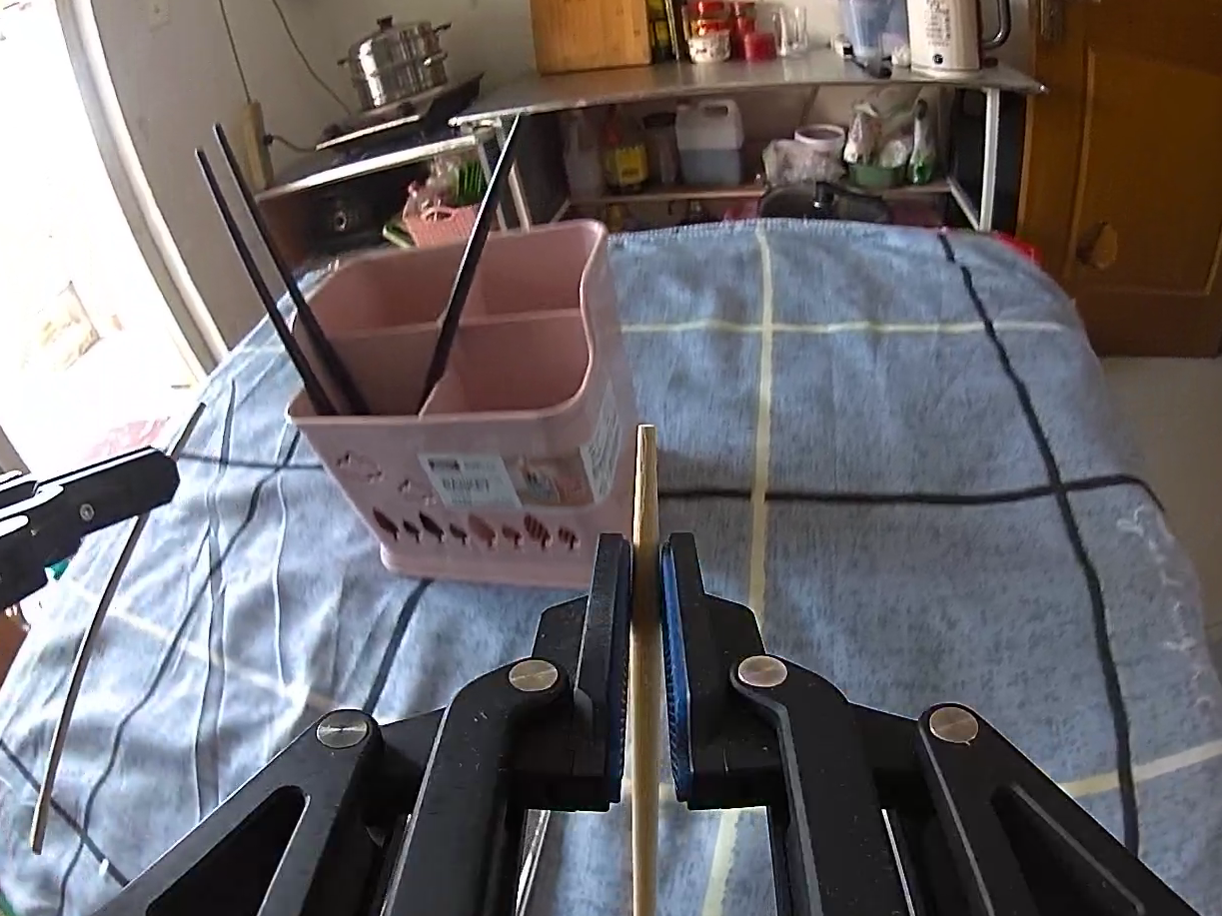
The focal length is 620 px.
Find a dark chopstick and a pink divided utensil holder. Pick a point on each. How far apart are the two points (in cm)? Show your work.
Dark chopstick: pixel (306, 317), depth ≈ 26.0 cm
Pink divided utensil holder: pixel (506, 478), depth ≈ 24.7 cm
Gap in the image plane ≈ 12.6 cm
Depth gap = 26.0 - 24.7 = 1.3 cm
Total distance = sqrt(gap in the image plane^2 + depth gap^2) = sqrt(12.6^2 + 1.3^2) = 12.7 cm
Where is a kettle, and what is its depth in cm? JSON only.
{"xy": [944, 10], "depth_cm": 84.3}
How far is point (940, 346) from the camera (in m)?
0.374
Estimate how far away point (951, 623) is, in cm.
22.7
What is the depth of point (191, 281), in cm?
118.7
